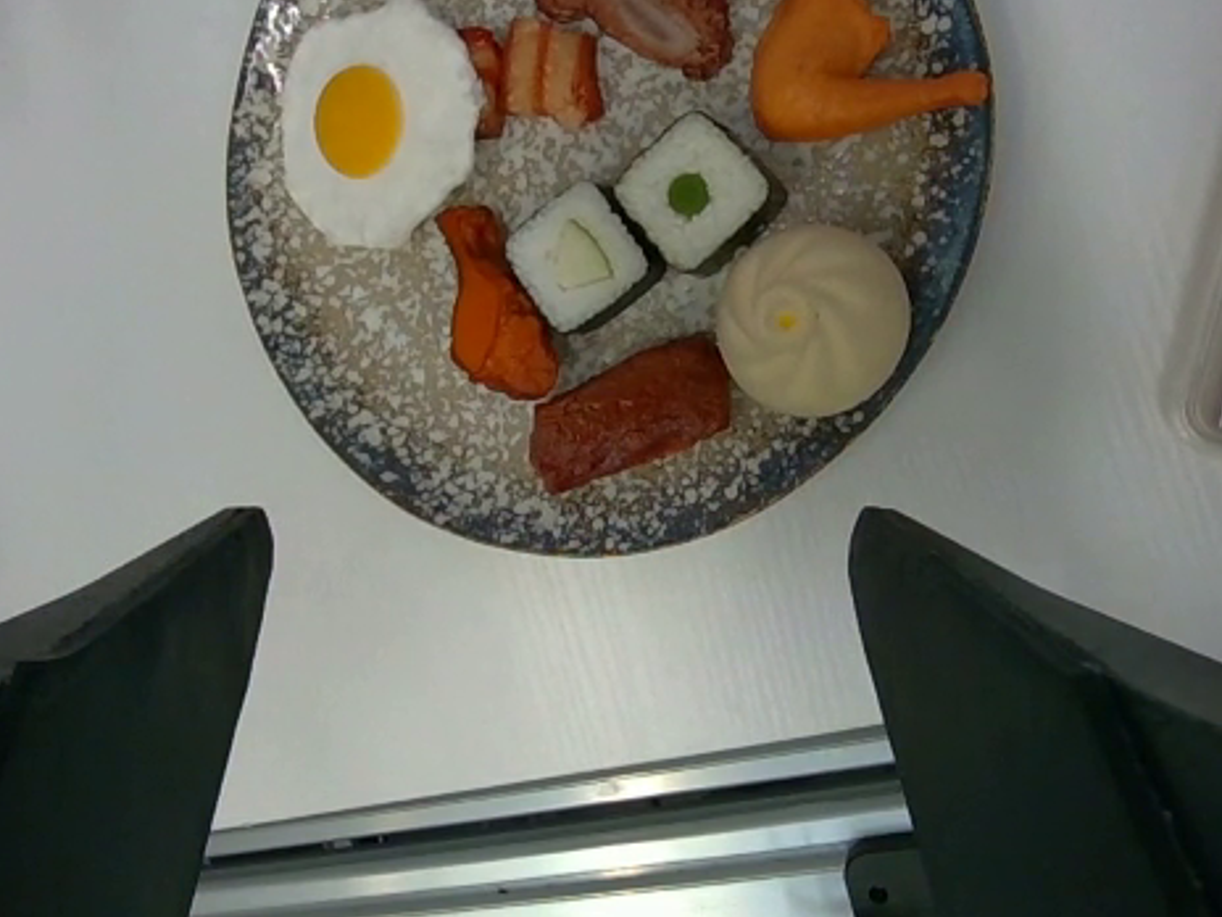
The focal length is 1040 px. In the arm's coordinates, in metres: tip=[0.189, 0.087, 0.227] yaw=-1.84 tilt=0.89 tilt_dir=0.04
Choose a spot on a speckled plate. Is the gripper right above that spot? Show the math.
Speckled plate: pixel (375, 417)
Where the gripper would land: (780, 437)
Offset right in the picture ≈ -0.151 m
Offset up in the picture ≈ 0.005 m
Picture right, in the arm's axes = (cos(yaw), sin(yaw)) = (cos(-1.84), sin(-1.84)) = (-0.266, -0.964)
Picture up, in the arm's axes = (-sin(yaw), cos(yaw)) = (0.964, -0.266)
Move = offset right · picture right + offset up · picture up = -0.151 · (-0.266, -0.964) + 0.005 · (0.964, -0.266) = (0.045, 0.144) m
Target = tip + move = (0.189, 0.087) + (0.045, 0.144) = (0.234, 0.231) m
Length of the move = √(0.045² + 0.144²) = 0.151 m
Lined up (within 0.02 m)? 0.151 ≥ 0.02, so no
